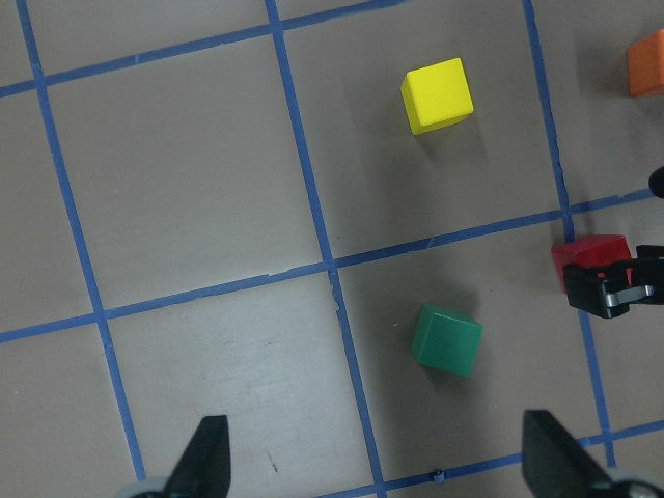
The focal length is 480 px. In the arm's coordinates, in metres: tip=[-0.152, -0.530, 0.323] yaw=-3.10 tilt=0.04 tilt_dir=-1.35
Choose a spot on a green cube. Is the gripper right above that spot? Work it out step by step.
Green cube: pixel (446, 342)
Spot straight below the gripper: (350, 287)
Gap right in the image ≈ 0.087 m
Gap up in the image ≈ -0.045 m
Image right, in the arm's axes = (cos(yaw), sin(yaw)) = (cos(-3.10), sin(-3.10)) = (-0.999, -0.042)
Image up, in the arm's axes = (-sin(yaw), cos(yaw)) = (0.042, -0.999)
Move = gap right × image right + gap up × image up = 0.087 × (-0.999, -0.042) + (-0.045) × (0.042, -0.999) = (-0.089, 0.041) m
Target = tip + move = (-0.152, -0.530) + (-0.089, 0.041) = (-0.241, -0.489) m
Length of the move = √((-0.089)² + 0.041²) = 0.098 m
Lined up (within 0.02 m)? 0.098 ≥ 0.02, so no
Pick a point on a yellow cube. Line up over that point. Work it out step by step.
Yellow cube: pixel (434, 90)
Spot straight below the gripper: (350, 287)
Gap right in the image ≈ 0.075 m
Gap up in the image ≈ 0.182 m
Image right, in the arm's axes = (cos(yaw), sin(yaw)) = (cos(-3.10), sin(-3.10)) = (-0.999, -0.042)
Image up, in the arm's axes = (-sin(yaw), cos(yaw)) = (0.042, -0.999)
Move = gap right × image right + gap up × image up = 0.075 × (-0.999, -0.042) + 0.182 × (0.042, -0.999) = (-0.067, -0.185) m
Target = tip + move = (-0.152, -0.530) + (-0.067, -0.185) = (-0.219, -0.715) m
Length of the move = √((-0.067)² + (-0.185)²) = 0.197 m
Already lined up (within 0.02 m)? 0.197 ≥ 0.02, so no
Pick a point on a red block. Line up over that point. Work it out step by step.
Red block: pixel (593, 249)
Spot straight below the gripper: (350, 287)
Gap right in the image ≈ 0.220 m
Gap up in the image ≈ 0.040 m
Image right, in the arm's axes = (cos(yaw), sin(yaw)) = (cos(-3.10), sin(-3.10)) = (-0.999, -0.042)
Image up, in the arm's axes = (-sin(yaw), cos(yaw)) = (0.042, -0.999)
Move = gap right × image right + gap up × image up = 0.220 × (-0.999, -0.042) + 0.040 × (0.042, -0.999) = (-0.218, -0.049) m
Target = tip + move = (-0.152, -0.530) + (-0.218, -0.049) = (-0.370, -0.579) m
Length of the move = √((-0.218)² + (-0.049)²) = 0.223 m
Already lined up (within 0.02 m)? 0.223 ≥ 0.02, so no
